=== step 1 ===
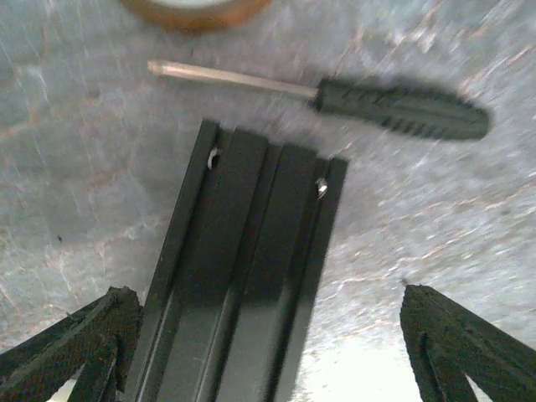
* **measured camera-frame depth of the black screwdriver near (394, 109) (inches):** 6
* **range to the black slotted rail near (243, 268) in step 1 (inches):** 5
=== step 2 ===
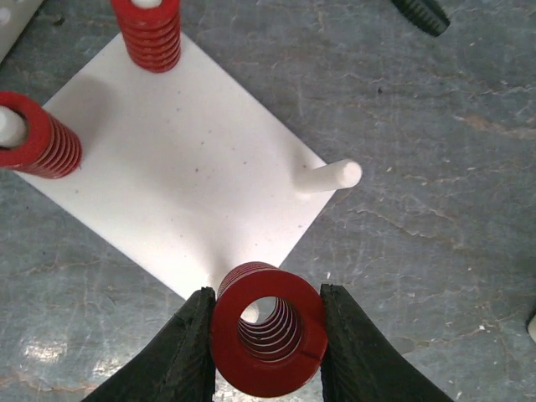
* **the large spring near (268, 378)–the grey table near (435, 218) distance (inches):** 9
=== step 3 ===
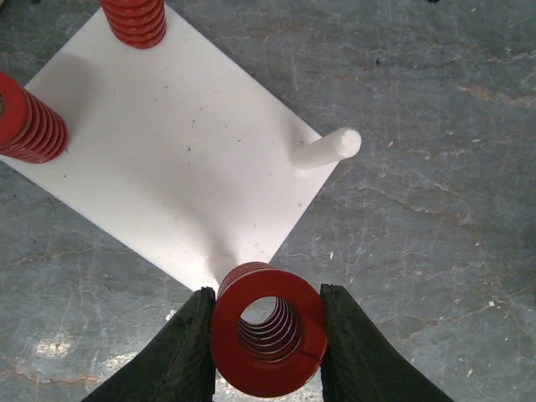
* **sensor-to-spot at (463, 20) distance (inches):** 10
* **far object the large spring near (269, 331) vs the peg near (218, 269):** peg
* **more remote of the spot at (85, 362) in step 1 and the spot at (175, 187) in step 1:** spot at (175, 187) in step 1
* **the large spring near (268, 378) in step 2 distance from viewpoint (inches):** 3
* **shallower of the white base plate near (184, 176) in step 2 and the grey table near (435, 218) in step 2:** white base plate
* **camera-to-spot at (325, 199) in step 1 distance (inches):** 5
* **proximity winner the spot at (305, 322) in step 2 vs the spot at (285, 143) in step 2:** spot at (305, 322) in step 2
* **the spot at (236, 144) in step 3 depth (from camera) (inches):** 8
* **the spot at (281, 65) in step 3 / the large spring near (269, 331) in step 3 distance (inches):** 7
